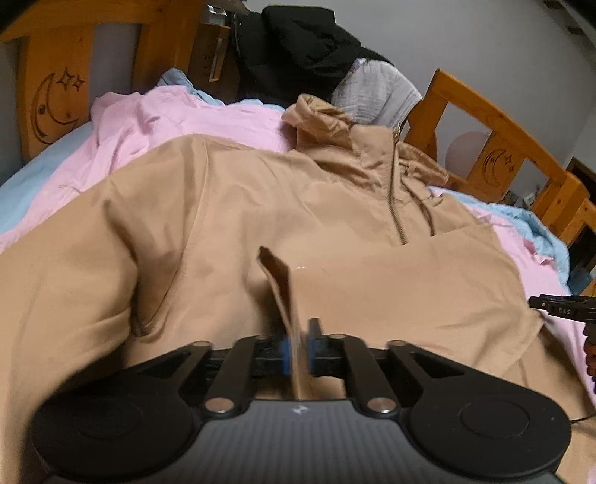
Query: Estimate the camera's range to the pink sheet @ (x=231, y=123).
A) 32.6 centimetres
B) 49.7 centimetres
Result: A
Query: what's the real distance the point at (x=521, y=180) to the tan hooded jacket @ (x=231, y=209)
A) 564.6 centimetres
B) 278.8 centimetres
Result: B
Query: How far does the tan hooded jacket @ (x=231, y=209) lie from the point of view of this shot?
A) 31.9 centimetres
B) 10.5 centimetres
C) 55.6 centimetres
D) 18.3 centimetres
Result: D
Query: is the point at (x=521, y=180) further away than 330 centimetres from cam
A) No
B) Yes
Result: A
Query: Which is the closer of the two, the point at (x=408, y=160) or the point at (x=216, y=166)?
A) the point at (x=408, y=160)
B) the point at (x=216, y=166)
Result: B
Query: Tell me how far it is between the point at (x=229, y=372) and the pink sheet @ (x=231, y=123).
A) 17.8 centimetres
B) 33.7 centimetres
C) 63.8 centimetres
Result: B
